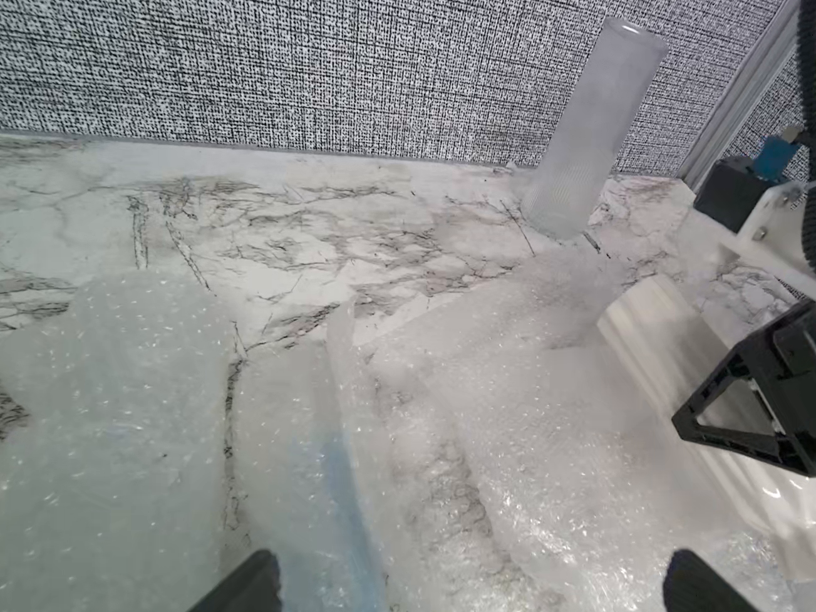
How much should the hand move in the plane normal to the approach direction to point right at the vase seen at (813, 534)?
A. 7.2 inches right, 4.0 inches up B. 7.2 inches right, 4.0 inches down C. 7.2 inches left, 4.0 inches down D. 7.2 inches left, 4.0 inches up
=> B. 7.2 inches right, 4.0 inches down
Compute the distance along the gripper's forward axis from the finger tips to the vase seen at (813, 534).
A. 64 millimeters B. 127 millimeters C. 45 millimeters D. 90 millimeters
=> D. 90 millimeters
